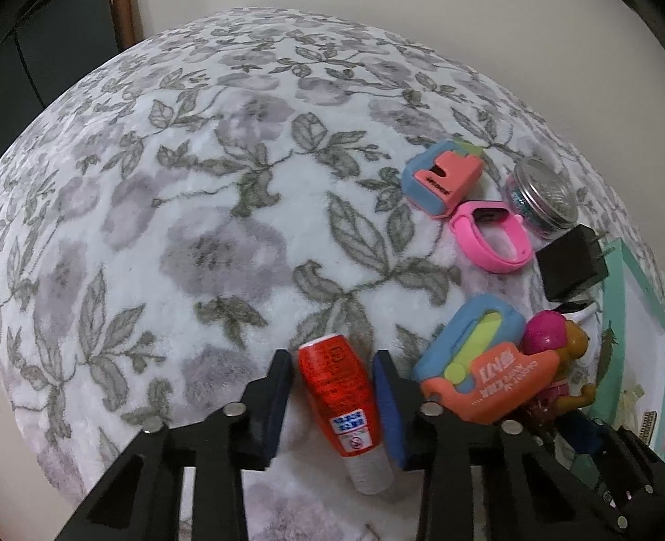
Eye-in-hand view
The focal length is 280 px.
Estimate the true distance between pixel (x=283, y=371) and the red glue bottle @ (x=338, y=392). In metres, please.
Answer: Just about 0.024 m.
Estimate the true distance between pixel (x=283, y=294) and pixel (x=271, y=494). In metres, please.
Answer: Just about 0.100 m.
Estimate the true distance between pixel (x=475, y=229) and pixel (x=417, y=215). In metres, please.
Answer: Just about 0.038 m.
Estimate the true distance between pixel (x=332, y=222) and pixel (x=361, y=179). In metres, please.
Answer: Just about 0.041 m.
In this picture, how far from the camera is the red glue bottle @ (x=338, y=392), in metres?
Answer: The camera is 0.103 m from the red glue bottle @ (x=338, y=392).
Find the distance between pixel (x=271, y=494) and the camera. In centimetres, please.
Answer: Pixel (x=271, y=494) sits about 9.4 cm away.
